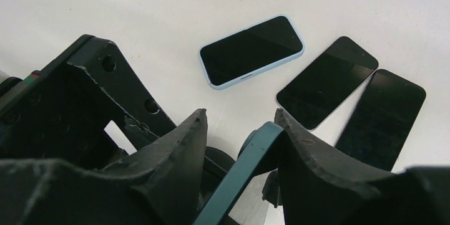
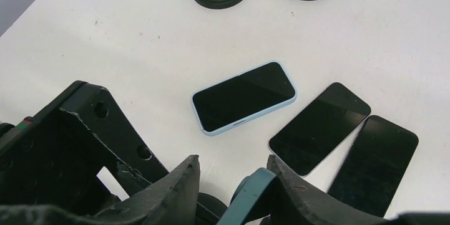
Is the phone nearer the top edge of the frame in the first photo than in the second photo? yes
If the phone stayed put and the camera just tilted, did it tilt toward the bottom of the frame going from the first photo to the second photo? no
